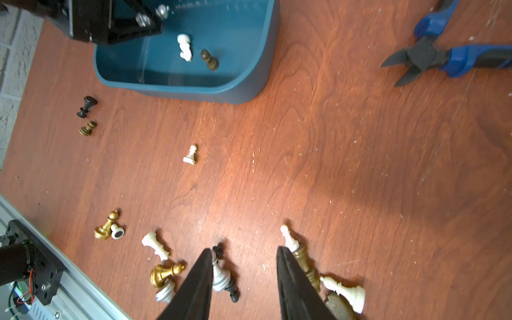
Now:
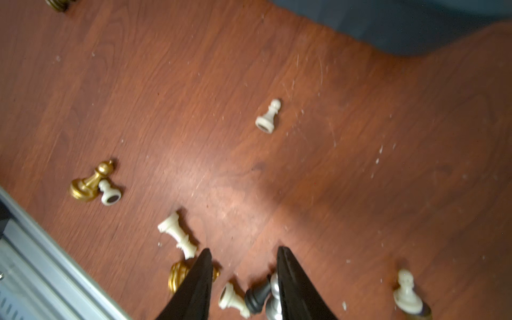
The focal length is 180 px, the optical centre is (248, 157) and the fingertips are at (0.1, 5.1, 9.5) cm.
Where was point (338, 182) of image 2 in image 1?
[237, 181]
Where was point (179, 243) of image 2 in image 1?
[156, 251]
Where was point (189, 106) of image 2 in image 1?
[153, 163]
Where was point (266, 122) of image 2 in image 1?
[188, 159]
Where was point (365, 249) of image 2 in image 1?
[263, 220]
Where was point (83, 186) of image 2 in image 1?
[101, 229]
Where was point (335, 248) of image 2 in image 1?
[247, 225]
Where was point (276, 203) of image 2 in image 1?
[208, 206]
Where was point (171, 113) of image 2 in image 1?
[145, 171]
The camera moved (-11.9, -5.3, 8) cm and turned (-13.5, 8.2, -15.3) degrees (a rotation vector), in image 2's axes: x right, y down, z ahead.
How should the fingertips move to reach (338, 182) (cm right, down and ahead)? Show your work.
Same point in image 1: (237, 181)
Lens distortion: small
With the camera's turn undone = (237, 181) rotated by (13.5, -8.2, 15.3) degrees = (211, 132)
Shift in x = 211 - 338 = -127 px
Pixels from centre = 211 - 248 = -37 px
Depth = (focal length * move right - pixels from centre * move ahead) / shift = (180 * (-11.9) - (-37) * 8) / (-127) = (-2142 - (-296)) / (-127) = -1846 / (-127) = 14.5 cm
Right of the camera = (x - centre x) * depth / focal length = (338 - 248) * 14.5 / 180 = 7.2 cm
Down from the camera = (y - centre y) * depth / focal length = (182 - 157) * 14.5 / 180 = 2.0 cm
From the fingertips = (right, down, depth) - fingertips = (7.2, 2.0, 14.5) - (0.1, 5.1, 9.5) = (7.1, -3.1, 5.0) cm
Between the fingers? no
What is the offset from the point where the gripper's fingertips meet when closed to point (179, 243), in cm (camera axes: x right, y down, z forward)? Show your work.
Same point in image 1: (156, 251)
Lens distortion: small
With the camera's turn undone = (156, 251) rotated by (13.5, -8.2, 15.3) degrees = (113, 178)
Shift in x = 113 - 179 = -66 px
Pixels from centre = 113 - 248 = -135 px
Depth = (focal length * move right - pixels from centre * move ahead) / shift = (180 * (-11.9) - (-135) * 8) / (-66) = (-2142 - (-1080)) / (-66) = -1062 / (-66) = 16.1 cm
Right of the camera ~ -6.1 cm
Down from the camera ~ 7.2 cm
From the fingertips = (right, down, depth) - fingertips = (-6.1, 7.2, 16.1) - (0.1, 5.1, 9.5) = (-6.2, 2.1, 6.6) cm
Between the fingers? no
